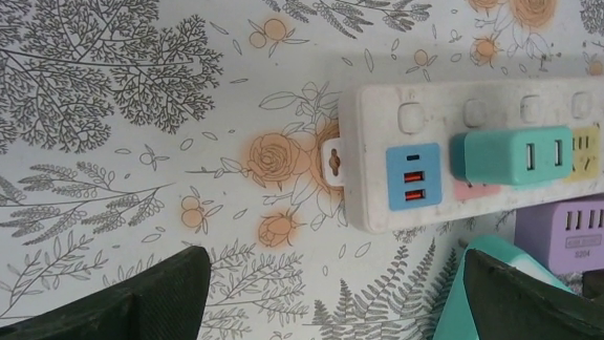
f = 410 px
If the robot clears objects from left to right in the image, which does it pick first, the plug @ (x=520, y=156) or the white power strip?
A) the plug
B) the white power strip
B)
If the arms must not cross, with one working from the image's left and the other from its right, which object goes to the right arm, the white power strip or the plug?
A) the white power strip
B) the plug
B)
Scanning the gripper left-to-right across the camera view, does it line up with the blue outlet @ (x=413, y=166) before or after crossing where it is now?
A) before
B) after
B)
If grasping right here misses the blue outlet, should the retry be further to the right or left in the camera view?
A) right
B) left
A)
